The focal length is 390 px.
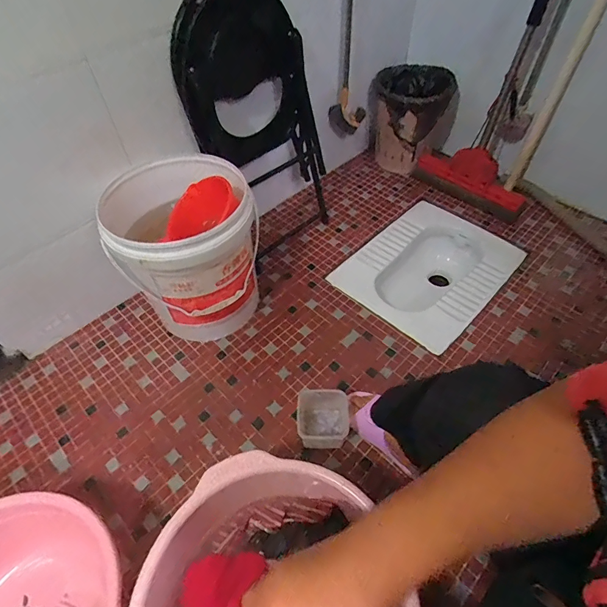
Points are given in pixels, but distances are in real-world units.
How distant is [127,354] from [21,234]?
356 millimetres

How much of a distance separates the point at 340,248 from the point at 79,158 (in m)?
0.703

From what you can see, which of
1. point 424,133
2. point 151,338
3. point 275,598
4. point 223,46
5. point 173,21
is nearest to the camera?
point 275,598

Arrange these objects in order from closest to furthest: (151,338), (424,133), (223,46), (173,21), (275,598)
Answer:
(275,598) → (173,21) → (223,46) → (151,338) → (424,133)

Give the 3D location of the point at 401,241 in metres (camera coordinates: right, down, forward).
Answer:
(0.306, -0.194, 1.215)

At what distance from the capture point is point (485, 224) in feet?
4.043

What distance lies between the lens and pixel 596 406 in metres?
0.280

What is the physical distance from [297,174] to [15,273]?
0.809 metres

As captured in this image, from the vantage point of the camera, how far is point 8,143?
0.755 m

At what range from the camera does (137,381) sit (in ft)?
3.079

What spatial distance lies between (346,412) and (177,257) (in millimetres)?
466

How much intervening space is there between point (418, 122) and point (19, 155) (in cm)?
101.1

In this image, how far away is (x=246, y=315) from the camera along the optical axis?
1032 mm

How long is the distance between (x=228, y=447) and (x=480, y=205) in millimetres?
1033

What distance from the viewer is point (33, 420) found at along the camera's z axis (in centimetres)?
88.2

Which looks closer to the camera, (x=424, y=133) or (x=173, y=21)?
(x=173, y=21)

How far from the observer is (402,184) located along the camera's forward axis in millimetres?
1318

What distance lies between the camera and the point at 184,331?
40.20 inches

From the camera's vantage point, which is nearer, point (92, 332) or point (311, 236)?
point (92, 332)

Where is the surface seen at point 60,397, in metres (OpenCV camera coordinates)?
(-0.570, 0.219, 0.916)

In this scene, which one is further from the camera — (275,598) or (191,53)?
(191,53)

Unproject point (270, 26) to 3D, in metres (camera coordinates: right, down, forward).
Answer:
(-0.070, -0.593, 0.837)

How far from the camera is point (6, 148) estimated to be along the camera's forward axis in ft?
2.493
